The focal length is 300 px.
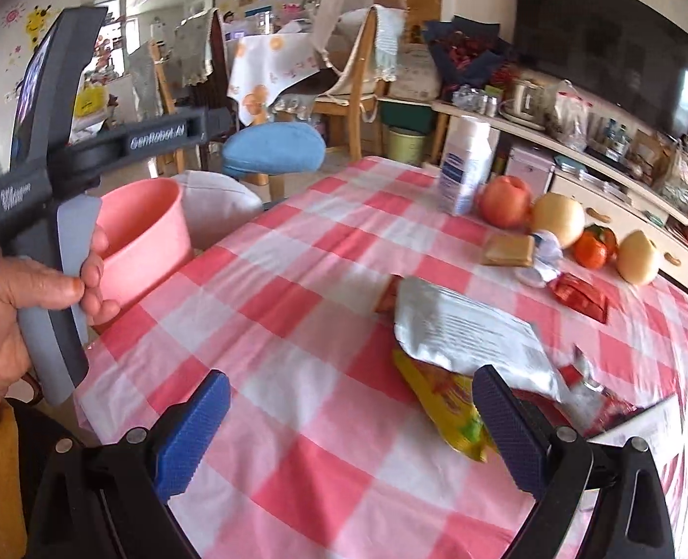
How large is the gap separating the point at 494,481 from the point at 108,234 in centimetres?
53.7

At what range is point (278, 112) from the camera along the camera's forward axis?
1.347 m

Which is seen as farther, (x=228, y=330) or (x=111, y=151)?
(x=228, y=330)

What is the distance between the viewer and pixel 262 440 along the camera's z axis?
0.171m

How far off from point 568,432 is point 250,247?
1.046 ft

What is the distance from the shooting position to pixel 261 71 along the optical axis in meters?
1.051

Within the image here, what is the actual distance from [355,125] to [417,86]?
0.428 metres

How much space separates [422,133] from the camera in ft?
4.558

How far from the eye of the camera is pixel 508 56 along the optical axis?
99.2cm

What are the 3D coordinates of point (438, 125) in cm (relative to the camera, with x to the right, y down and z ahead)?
(45.4, -74.9, 127.2)

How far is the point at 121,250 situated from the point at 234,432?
19.9 centimetres

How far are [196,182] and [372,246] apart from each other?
314mm

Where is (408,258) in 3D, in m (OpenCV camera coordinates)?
(0.068, -0.022, 0.314)

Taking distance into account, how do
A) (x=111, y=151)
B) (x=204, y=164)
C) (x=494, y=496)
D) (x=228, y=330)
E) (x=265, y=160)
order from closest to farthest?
(x=111, y=151)
(x=494, y=496)
(x=228, y=330)
(x=265, y=160)
(x=204, y=164)

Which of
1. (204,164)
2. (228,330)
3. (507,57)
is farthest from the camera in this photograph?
(204,164)

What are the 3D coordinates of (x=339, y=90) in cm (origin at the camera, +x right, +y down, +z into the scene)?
(-2.7, -87.0, 119.2)

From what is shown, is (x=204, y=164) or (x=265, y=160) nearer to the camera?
(x=265, y=160)

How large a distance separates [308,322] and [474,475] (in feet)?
0.570

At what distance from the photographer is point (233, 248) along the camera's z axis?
0.319m

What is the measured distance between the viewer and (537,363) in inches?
6.80

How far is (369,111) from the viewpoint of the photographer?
1.393 metres

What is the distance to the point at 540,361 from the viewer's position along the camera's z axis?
175 millimetres

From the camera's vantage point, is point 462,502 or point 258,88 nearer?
point 462,502
